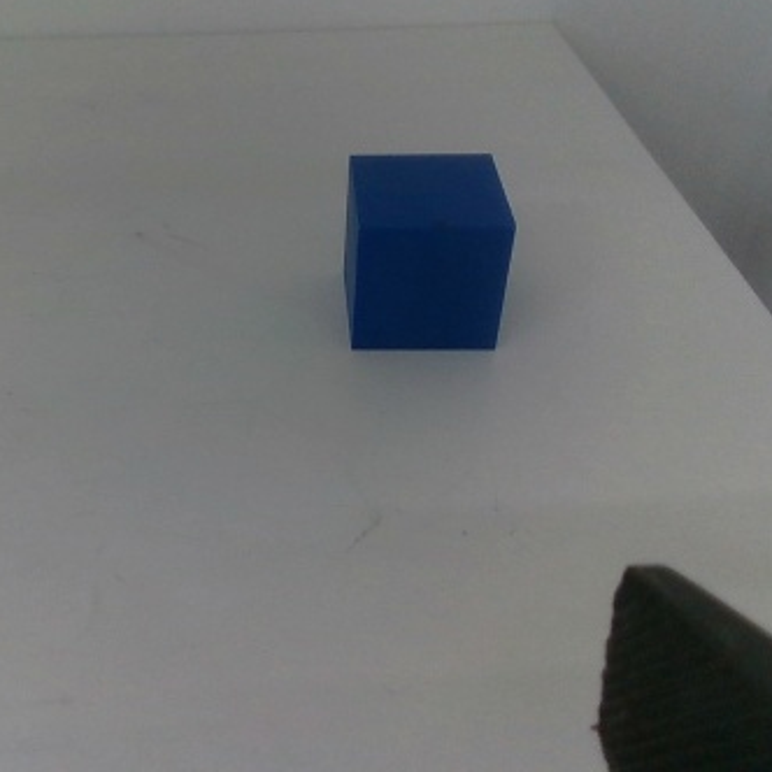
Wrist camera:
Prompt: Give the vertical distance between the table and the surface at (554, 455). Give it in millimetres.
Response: 0 mm

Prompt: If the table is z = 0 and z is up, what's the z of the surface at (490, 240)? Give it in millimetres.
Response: 45 mm

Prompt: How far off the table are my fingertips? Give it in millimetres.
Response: 131 mm

